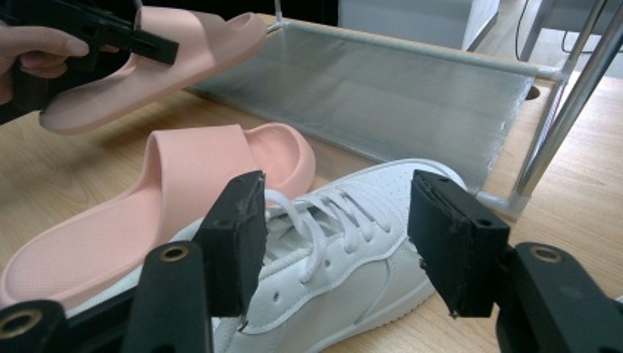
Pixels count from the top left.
**Question:** How far away from the viewer does the spot at (199,171) sit?
(1) 3.7 inches
(2) 14.5 inches
(3) 5.8 inches
(4) 9.2 inches
**Answer:** 4

**Question:** How far away from the viewer does the spot at (341,212) sit?
(1) 15.5 inches
(2) 7.1 inches
**Answer:** 2

**Question:** How far away from the viewer does the spot at (163,269) sit?
(1) 2.5 inches
(2) 4.6 inches
**Answer:** 1

**Question:** How far away from the viewer does the spot at (109,149) sit?
(1) 14.8 inches
(2) 46.4 inches
(3) 8.4 inches
(4) 26.3 inches
**Answer:** 1

